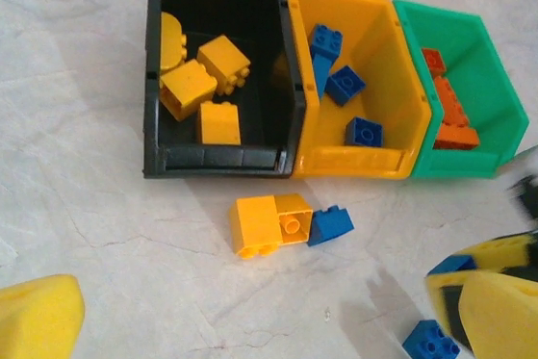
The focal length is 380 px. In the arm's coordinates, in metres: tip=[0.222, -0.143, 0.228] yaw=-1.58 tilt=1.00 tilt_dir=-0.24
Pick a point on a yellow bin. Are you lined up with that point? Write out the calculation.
Yellow bin: pixel (392, 101)
Spot straight below the gripper: (171, 336)
Offset right in the image ≈ 0.184 m
Offset up in the image ≈ 0.206 m
Image right, in the arm's axes = (cos(yaw), sin(yaw)) = (cos(-1.58), sin(-1.58)) = (-0.009, -1.000)
Image up, in the arm's axes = (-sin(yaw), cos(yaw)) = (1.000, -0.009)
Move = offset right * image right + offset up * image up = 0.184 * (-0.009, -1.000) + 0.206 * (1.000, -0.009) = (0.204, -0.186) m
Target = tip + move = (0.222, -0.143) + (0.204, -0.186) = (0.426, -0.329) m
Length of the move = sqrt(0.204^2 + (-0.186)^2) = 0.276 m
Lined up (within 0.02 m)? 0.276 >= 0.02, so no
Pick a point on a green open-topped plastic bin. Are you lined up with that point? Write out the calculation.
Green open-topped plastic bin: pixel (477, 77)
Spot straight below the gripper: (171, 336)
Offset right in the image ≈ 0.299 m
Offset up in the image ≈ 0.258 m
Image right, in the arm's axes = (cos(yaw), sin(yaw)) = (cos(-1.58), sin(-1.58)) = (-0.009, -1.000)
Image up, in the arm's axes = (-sin(yaw), cos(yaw)) = (1.000, -0.009)
Move = offset right * image right + offset up * image up = 0.299 * (-0.009, -1.000) + 0.258 * (1.000, -0.009) = (0.255, -0.301) m
Target = tip + move = (0.222, -0.143) + (0.255, -0.301) = (0.477, -0.444) m
Length of the move = sqrt(0.255^2 + (-0.301)^2) = 0.394 m
Lined up (within 0.02 m)? 0.394 >= 0.02, so no
